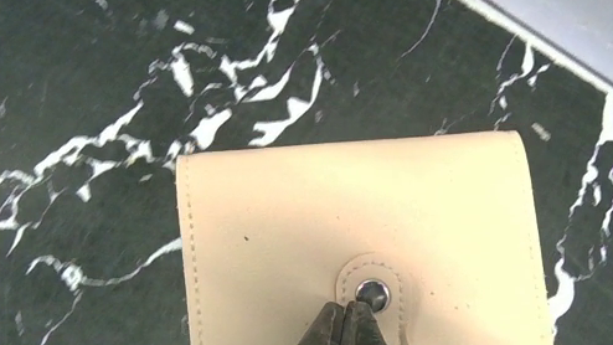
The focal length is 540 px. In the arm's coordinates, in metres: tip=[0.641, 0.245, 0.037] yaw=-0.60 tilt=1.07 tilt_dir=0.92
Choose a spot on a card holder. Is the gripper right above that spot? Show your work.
Card holder: pixel (354, 262)
Going straight down, the gripper lands at: (340, 317)
Error right in the picture ≈ 0.003 m
Error up in the picture ≈ 0.014 m
Picture right, in the arm's axes = (cos(yaw), sin(yaw)) = (cos(-0.60), sin(-0.60)) = (0.825, -0.565)
Picture up, in the arm's axes = (-sin(yaw), cos(yaw)) = (0.565, 0.825)
Move = error right × picture right + error up × picture up = 0.003 × (0.825, -0.565) + 0.014 × (0.565, 0.825) = (0.010, 0.010) m
Target = tip + move = (0.641, 0.245) + (0.010, 0.010) = (0.651, 0.255) m
Distance to move = √(0.010² + 0.010²) = 0.014 m
Lined up (within 0.02 m)? 0.014 < 0.02, so yes
